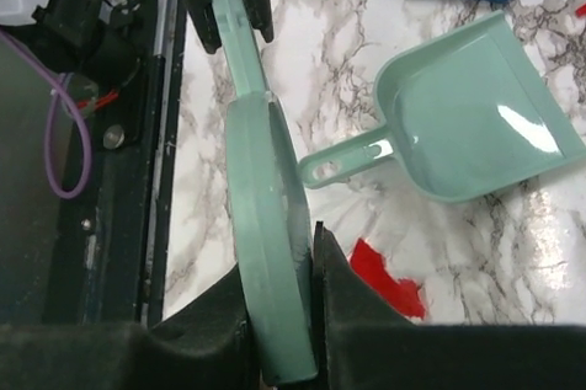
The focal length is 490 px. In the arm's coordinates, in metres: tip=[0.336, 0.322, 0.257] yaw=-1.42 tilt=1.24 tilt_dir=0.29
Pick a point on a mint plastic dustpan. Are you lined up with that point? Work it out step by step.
Mint plastic dustpan: pixel (475, 126)
Where the gripper would land if lowered straight down: (432, 306)
Offset right in the image ≈ 0.047 m
Offset up in the image ≈ 0.137 m
Image right, in the arm's axes = (cos(yaw), sin(yaw)) = (cos(-1.42), sin(-1.42)) = (0.150, -0.989)
Image up, in the arm's axes = (-sin(yaw), cos(yaw)) = (0.989, 0.150)
Move = offset right · image right + offset up · image up = 0.047 · (0.150, -0.989) + 0.137 · (0.989, 0.150) = (0.143, -0.026) m
Target = tip + move = (0.336, 0.322) + (0.143, -0.026) = (0.479, 0.296) m
Length of the move = √(0.143² + (-0.026)²) = 0.145 m
Lined up (within 0.02 m)? 0.145 ≥ 0.02, so no
